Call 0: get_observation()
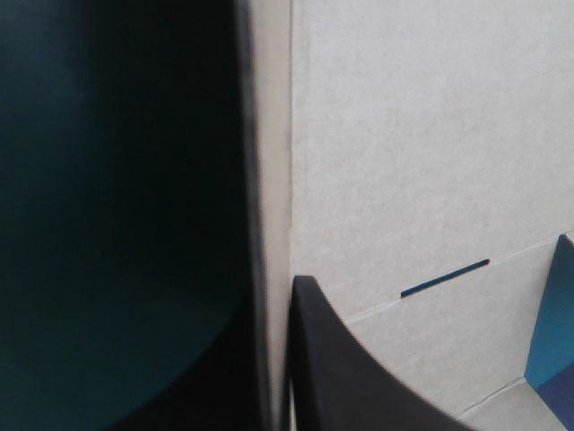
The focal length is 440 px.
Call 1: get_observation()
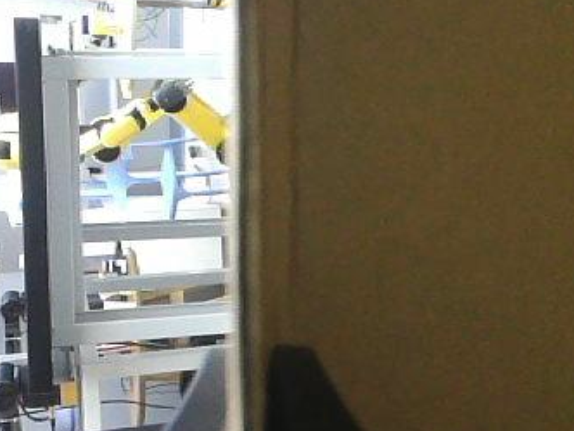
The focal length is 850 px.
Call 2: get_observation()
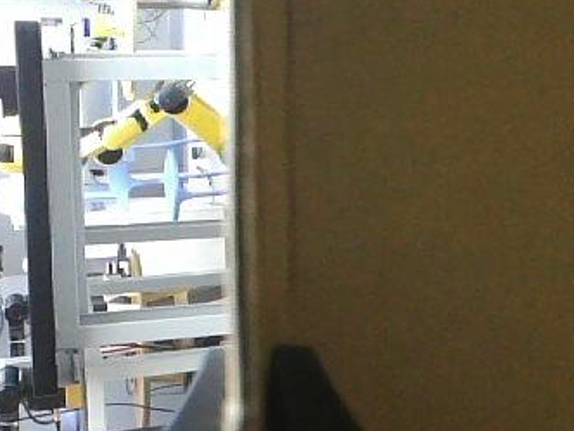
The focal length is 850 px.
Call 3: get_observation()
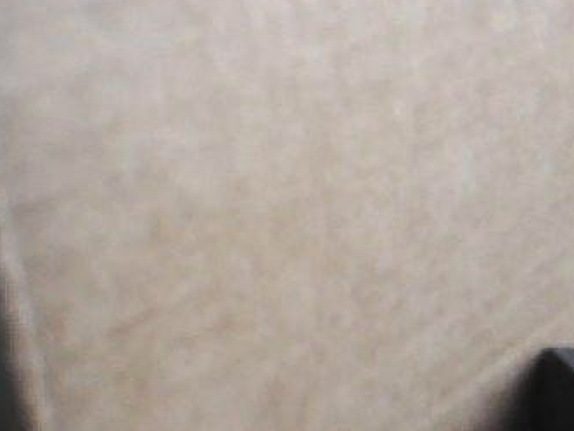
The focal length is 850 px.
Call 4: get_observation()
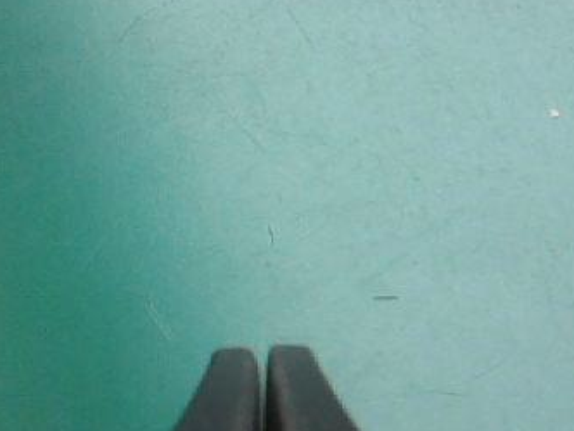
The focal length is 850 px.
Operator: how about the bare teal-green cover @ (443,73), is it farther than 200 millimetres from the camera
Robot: yes
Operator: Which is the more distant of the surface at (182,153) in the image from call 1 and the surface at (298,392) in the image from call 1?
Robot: the surface at (182,153) in the image from call 1
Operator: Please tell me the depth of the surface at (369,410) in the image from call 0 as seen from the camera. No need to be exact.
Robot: ~62 millimetres
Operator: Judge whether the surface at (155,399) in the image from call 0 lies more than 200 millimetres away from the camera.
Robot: no
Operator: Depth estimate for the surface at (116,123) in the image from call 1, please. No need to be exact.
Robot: ~3619 millimetres
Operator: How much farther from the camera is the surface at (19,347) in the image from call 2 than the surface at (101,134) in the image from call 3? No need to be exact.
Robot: 2223 millimetres
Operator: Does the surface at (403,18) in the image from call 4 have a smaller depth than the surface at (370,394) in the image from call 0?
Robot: no
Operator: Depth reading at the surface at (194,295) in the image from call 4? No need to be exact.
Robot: ~334 millimetres
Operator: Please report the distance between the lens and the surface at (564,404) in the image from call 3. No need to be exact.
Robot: ~111 millimetres
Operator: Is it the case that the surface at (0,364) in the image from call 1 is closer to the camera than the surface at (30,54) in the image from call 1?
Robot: no
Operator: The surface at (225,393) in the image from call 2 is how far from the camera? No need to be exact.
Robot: ~100 millimetres
